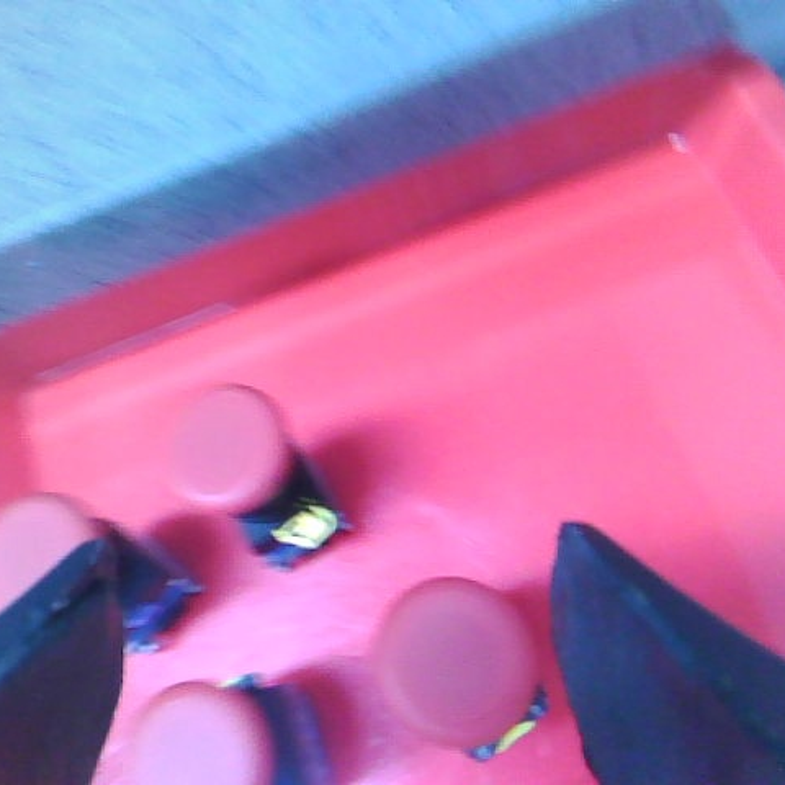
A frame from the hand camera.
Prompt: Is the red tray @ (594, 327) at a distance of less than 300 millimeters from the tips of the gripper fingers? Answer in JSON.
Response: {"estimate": true}

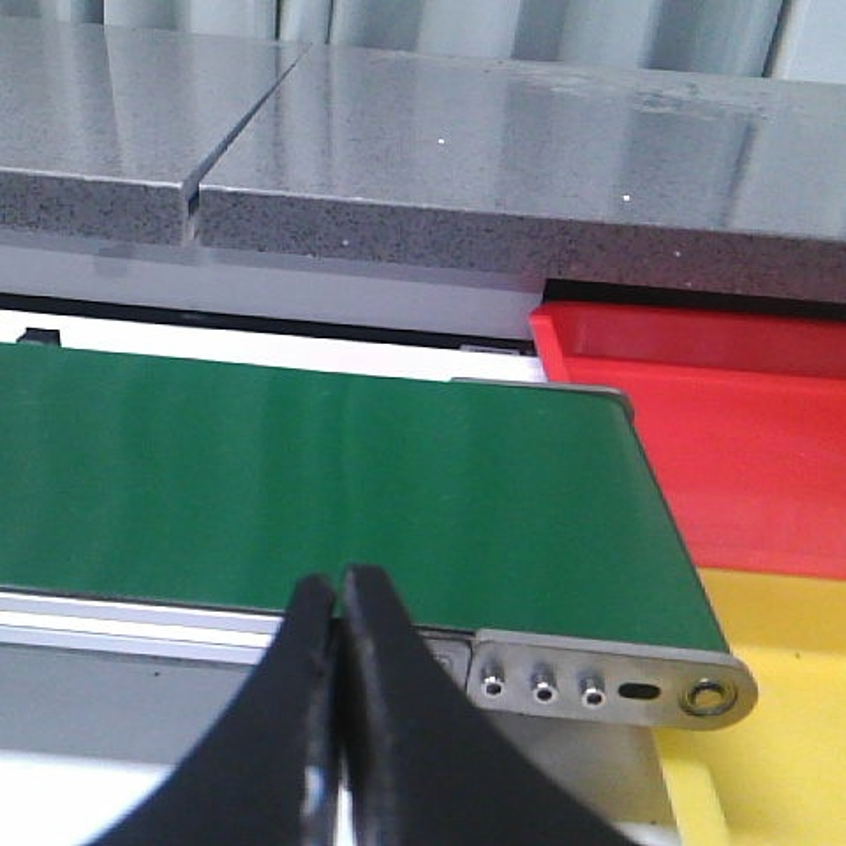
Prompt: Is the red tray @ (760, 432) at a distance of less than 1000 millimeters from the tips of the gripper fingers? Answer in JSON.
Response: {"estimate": true}

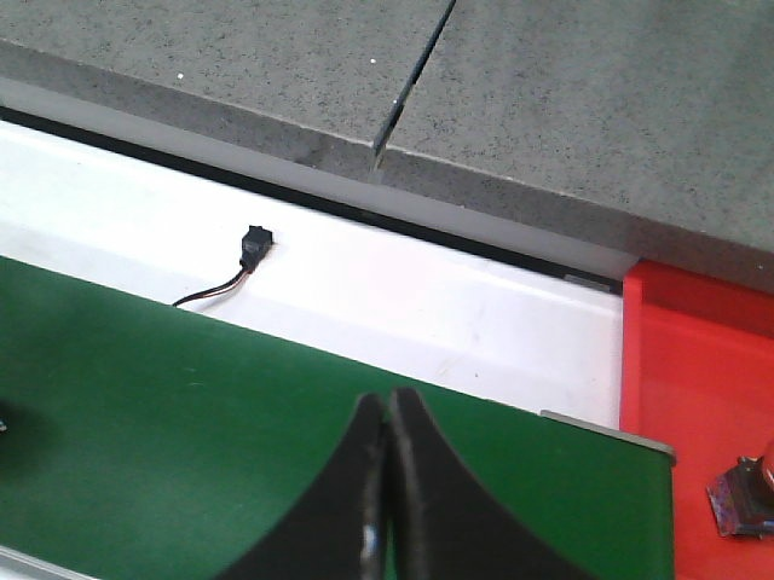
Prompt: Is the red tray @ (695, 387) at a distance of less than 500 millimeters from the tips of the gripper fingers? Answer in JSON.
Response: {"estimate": true}

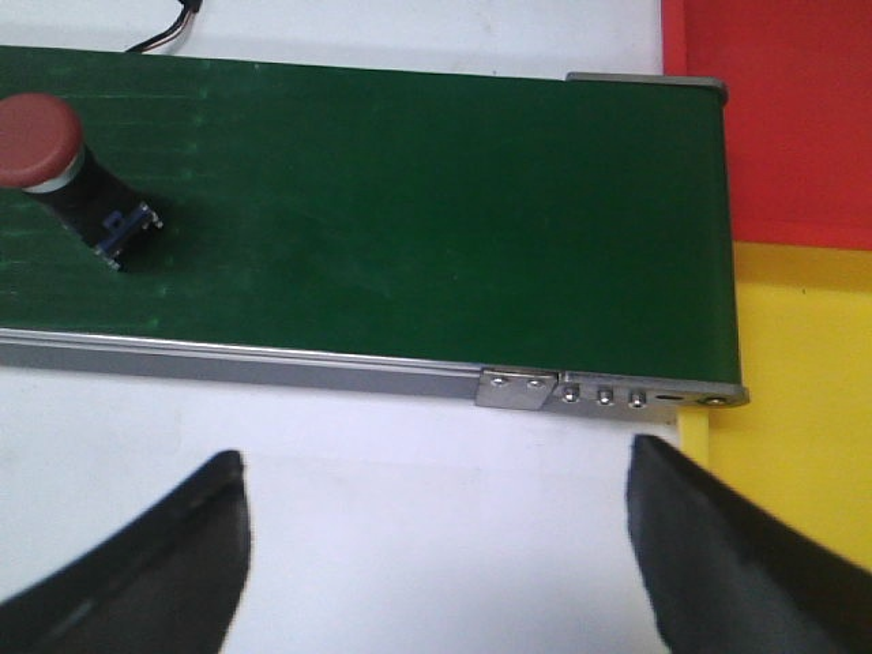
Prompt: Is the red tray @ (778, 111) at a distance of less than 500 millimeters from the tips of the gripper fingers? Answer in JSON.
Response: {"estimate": true}

